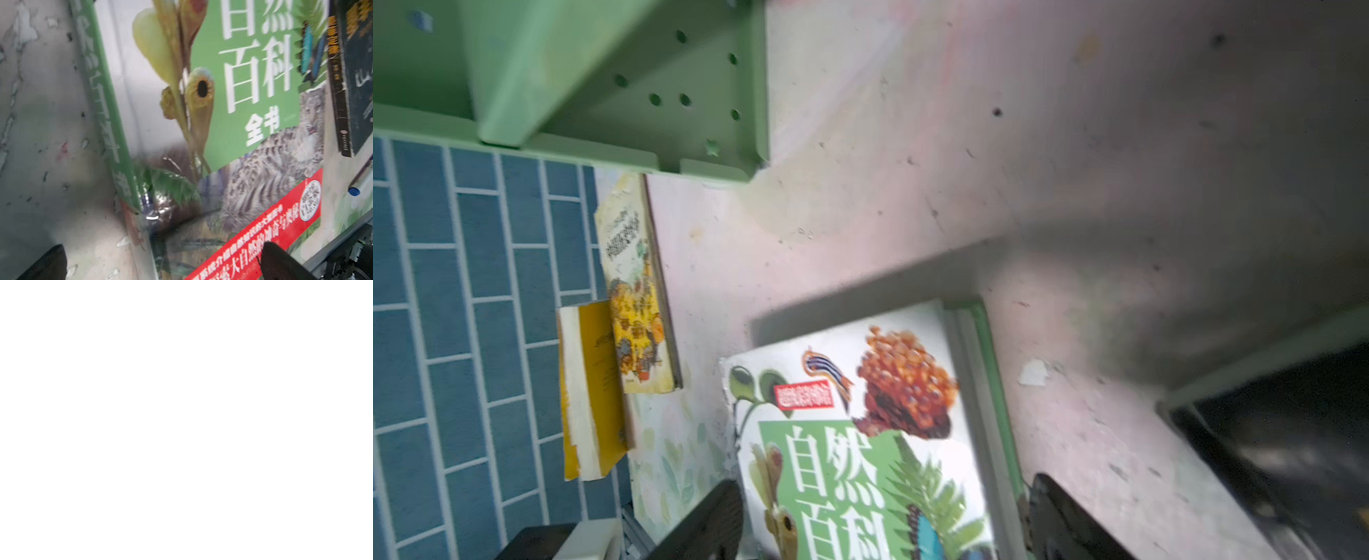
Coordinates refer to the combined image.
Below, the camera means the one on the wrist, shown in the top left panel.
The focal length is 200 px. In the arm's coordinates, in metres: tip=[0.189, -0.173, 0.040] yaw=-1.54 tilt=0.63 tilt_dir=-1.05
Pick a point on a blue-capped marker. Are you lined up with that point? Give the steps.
Blue-capped marker: at (366, 174)
Going straight down, the gripper lands at: (158, 249)
Gap right in the picture ~ 0.432 m
Gap up in the picture ~ -0.051 m (as if seen from straight overhead; perspective puts the point's pixel above the landing spot)
Picture right, in the arm's axes = (cos(yaw), sin(yaw)) = (cos(-1.54), sin(-1.54)) = (0.031, -1.000)
Picture up, in the arm's axes = (-sin(yaw), cos(yaw)) = (1.000, 0.031)
Move = gap right * picture right + gap up * picture up = 0.432 * (0.031, -1.000) + (-0.051) * (1.000, 0.031) = (-0.038, -0.434) m
New position = tip + move = (0.189, -0.173) + (-0.038, -0.434) = (0.151, -0.607) m
Length of the move = sqrt((-0.038)**2 + (-0.434)**2) = 0.436 m
Lined up (within 0.02 m)? 0.436 >= 0.02, so no
